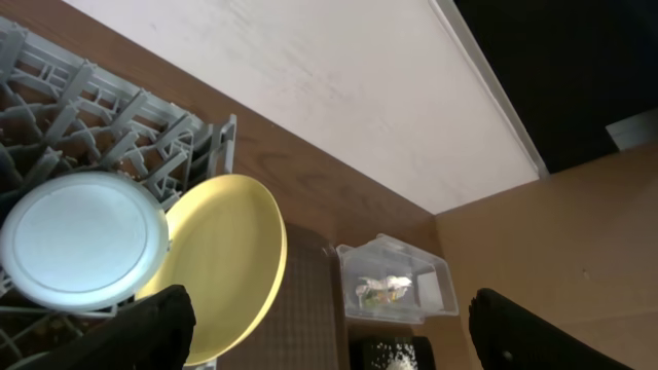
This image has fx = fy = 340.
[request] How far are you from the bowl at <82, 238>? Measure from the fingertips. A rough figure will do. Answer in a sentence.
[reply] Measured at the fingertips, my distance to the bowl at <82, 238> is 9 inches.
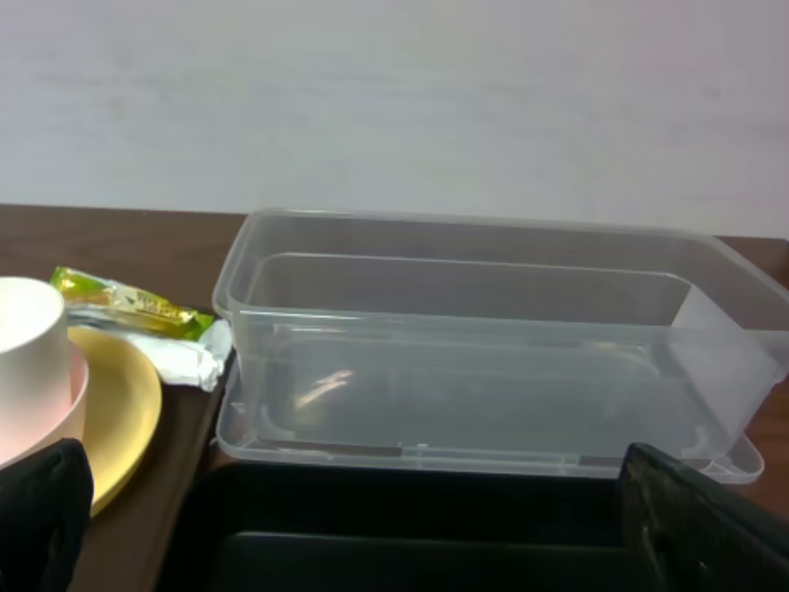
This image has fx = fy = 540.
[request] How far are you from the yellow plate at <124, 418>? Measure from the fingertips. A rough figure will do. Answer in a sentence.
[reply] Measured at the fingertips, my distance to the yellow plate at <124, 418> is 10 inches.
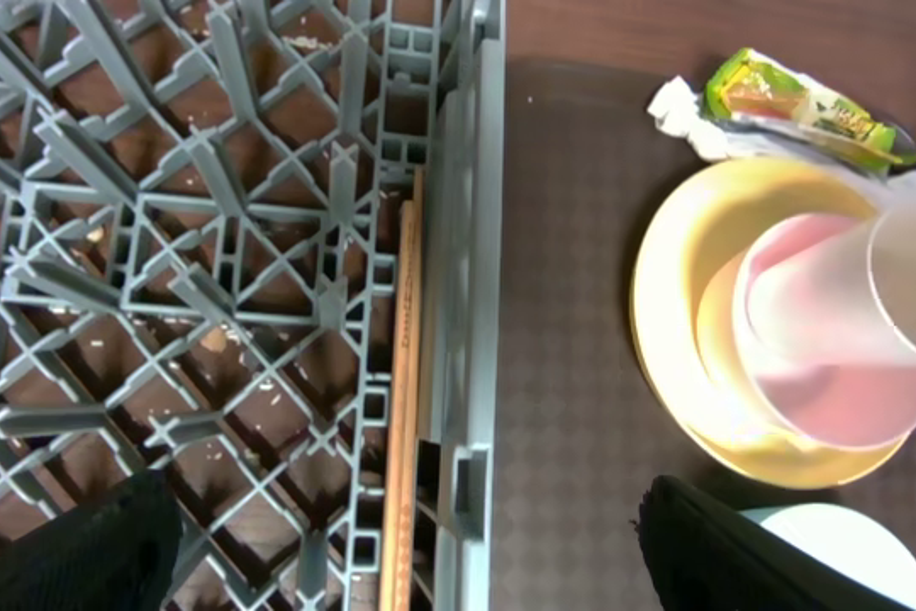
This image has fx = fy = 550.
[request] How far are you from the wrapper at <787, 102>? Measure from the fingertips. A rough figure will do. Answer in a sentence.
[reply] Measured at the fingertips, my distance to the wrapper at <787, 102> is 14 inches.
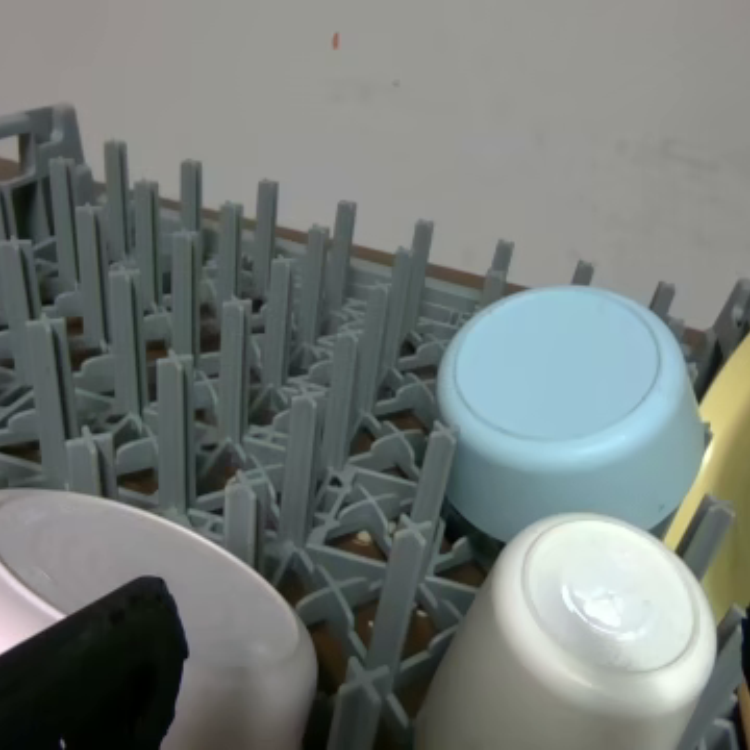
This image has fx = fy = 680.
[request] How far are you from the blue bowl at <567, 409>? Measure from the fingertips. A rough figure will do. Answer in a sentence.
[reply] Measured at the fingertips, my distance to the blue bowl at <567, 409> is 6 inches.
